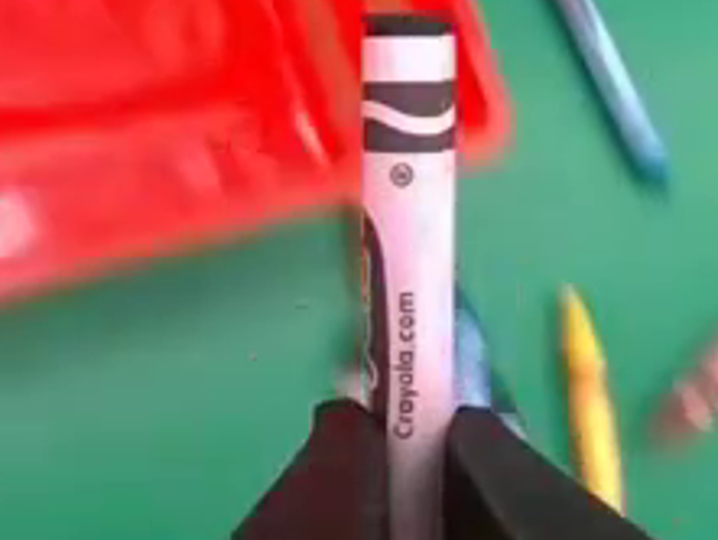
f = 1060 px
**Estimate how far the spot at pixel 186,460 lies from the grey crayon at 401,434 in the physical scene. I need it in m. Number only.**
0.129

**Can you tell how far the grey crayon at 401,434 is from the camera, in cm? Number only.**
9.8

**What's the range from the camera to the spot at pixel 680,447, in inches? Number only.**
10.8

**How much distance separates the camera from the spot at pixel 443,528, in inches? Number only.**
3.6

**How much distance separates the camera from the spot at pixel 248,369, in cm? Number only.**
22.8

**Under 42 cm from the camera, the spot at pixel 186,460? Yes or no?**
yes

